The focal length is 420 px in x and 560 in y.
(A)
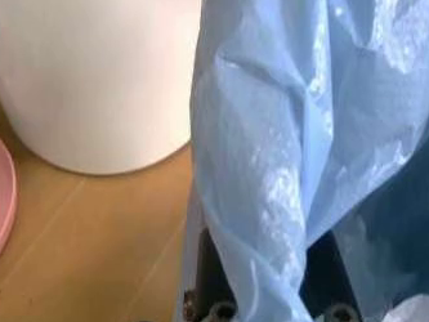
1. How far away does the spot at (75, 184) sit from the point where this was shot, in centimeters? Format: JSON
{"answer_cm": 57.5}
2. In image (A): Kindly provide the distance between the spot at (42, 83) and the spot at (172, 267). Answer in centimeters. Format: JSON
{"answer_cm": 22.2}
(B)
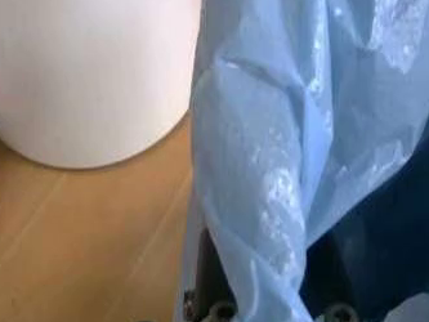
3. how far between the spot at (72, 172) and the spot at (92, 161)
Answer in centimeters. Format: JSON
{"answer_cm": 3.3}
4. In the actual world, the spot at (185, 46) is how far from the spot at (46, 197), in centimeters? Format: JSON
{"answer_cm": 23.0}
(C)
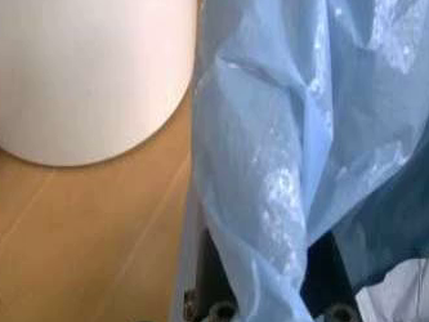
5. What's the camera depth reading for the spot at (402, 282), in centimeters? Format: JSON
{"answer_cm": 23.8}
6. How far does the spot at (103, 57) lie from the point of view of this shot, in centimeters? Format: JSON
{"answer_cm": 46.6}
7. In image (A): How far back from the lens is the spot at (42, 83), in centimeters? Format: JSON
{"answer_cm": 48.8}
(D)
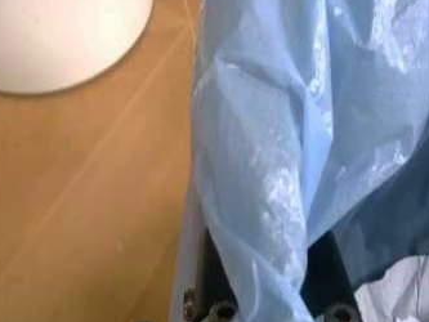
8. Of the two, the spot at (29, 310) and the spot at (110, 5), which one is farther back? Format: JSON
{"answer": "spot at (110, 5)"}
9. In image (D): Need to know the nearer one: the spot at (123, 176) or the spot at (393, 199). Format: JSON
{"answer": "spot at (393, 199)"}
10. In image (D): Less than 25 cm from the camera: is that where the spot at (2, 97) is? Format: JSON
{"answer": false}
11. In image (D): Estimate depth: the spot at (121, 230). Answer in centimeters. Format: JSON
{"answer_cm": 52.0}
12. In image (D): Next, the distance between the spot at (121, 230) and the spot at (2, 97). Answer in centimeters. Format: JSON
{"answer_cm": 24.0}
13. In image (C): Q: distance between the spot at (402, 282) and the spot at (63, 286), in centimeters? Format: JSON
{"answer_cm": 38.6}
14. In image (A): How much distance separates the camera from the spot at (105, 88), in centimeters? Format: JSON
{"answer_cm": 48.7}
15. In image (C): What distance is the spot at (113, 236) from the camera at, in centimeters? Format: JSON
{"answer_cm": 52.2}
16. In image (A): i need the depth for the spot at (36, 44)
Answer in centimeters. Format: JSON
{"answer_cm": 45.2}
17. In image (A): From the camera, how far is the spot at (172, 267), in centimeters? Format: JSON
{"answer_cm": 52.4}
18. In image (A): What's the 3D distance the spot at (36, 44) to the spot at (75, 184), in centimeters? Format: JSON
{"answer_cm": 16.9}
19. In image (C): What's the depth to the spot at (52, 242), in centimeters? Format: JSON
{"answer_cm": 51.3}
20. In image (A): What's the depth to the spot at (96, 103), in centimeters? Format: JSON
{"answer_cm": 49.8}
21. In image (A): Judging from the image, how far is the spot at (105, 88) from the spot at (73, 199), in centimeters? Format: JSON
{"answer_cm": 14.2}
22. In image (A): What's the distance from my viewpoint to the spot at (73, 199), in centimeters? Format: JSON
{"answer_cm": 56.5}
